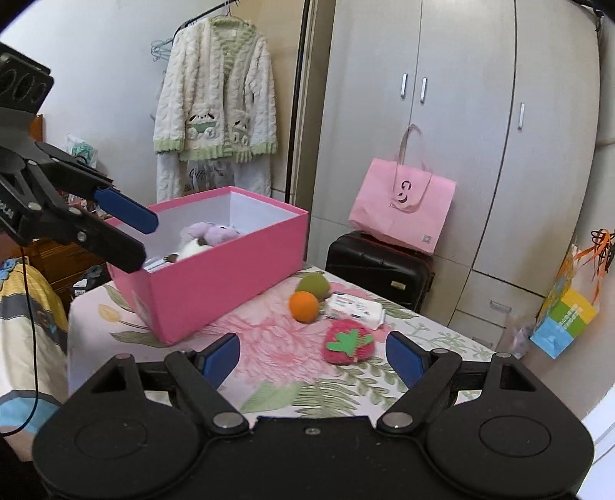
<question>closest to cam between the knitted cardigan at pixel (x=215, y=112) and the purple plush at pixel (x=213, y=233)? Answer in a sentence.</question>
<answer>Of the knitted cardigan at pixel (x=215, y=112) and the purple plush at pixel (x=213, y=233), the one in front from the camera's view is the purple plush.</answer>
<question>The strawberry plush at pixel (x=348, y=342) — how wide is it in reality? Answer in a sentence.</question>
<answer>The physical width of the strawberry plush at pixel (x=348, y=342) comes out to 2.5 inches.</answer>
